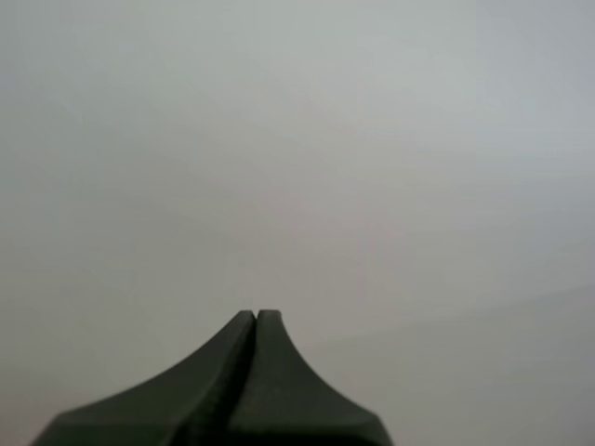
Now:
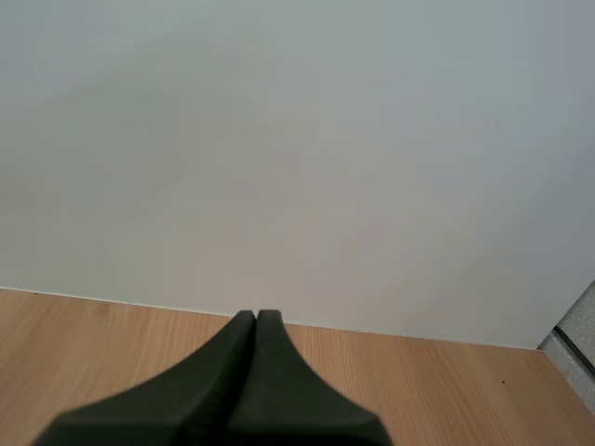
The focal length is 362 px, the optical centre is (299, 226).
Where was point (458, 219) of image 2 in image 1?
out of view
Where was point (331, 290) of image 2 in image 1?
out of view
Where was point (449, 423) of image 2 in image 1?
out of view
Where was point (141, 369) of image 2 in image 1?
out of view
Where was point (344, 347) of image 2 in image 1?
out of view
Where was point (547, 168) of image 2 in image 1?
out of view
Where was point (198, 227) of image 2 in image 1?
out of view
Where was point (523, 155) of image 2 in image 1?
out of view
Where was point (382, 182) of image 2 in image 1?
out of view
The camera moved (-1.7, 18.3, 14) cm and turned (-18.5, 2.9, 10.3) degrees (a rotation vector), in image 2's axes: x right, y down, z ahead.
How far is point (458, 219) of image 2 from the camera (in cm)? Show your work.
In image 1: out of view, so can't triangulate
Depth ≈ 35.2 cm
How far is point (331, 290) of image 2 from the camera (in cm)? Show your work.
In image 1: out of view, so can't triangulate
Depth ≈ 39.5 cm
